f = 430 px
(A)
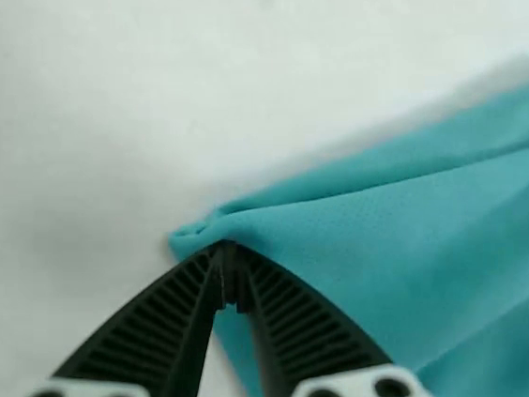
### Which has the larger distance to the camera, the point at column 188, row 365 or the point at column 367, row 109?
The point at column 367, row 109 is the more distant one.

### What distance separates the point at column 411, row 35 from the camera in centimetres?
Roughly 12.0cm.

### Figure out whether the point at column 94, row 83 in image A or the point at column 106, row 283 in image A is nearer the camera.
The closer one is the point at column 94, row 83 in image A.

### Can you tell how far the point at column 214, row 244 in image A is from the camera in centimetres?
It's roughly 12.9cm from the lens.

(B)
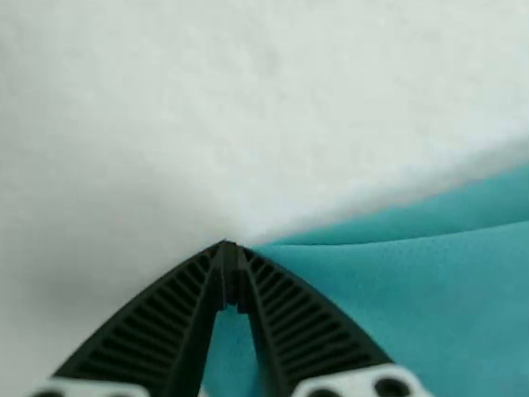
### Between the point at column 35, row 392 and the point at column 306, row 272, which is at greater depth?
It's the point at column 306, row 272.

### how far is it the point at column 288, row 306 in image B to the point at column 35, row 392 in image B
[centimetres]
Roughly 5.3cm.

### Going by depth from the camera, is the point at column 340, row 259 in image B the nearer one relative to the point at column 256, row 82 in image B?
Nope

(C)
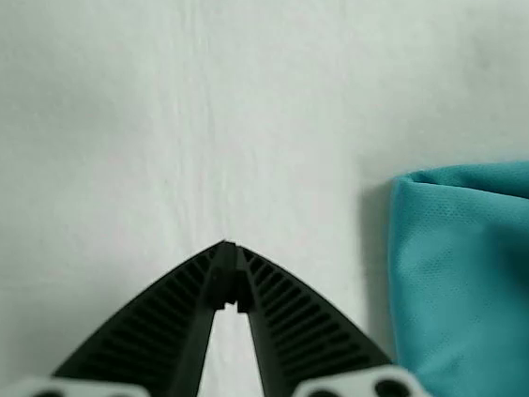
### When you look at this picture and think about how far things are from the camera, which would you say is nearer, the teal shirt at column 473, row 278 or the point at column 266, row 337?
The nearer one is the point at column 266, row 337.

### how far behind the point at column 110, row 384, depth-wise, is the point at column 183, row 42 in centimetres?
10.6cm behind.

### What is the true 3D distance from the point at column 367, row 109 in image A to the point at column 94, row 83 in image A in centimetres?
roughly 8.0cm

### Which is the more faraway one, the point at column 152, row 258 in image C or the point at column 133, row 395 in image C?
The point at column 152, row 258 in image C, it's more distant.

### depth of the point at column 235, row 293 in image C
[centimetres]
Somewhere near 12.4cm.

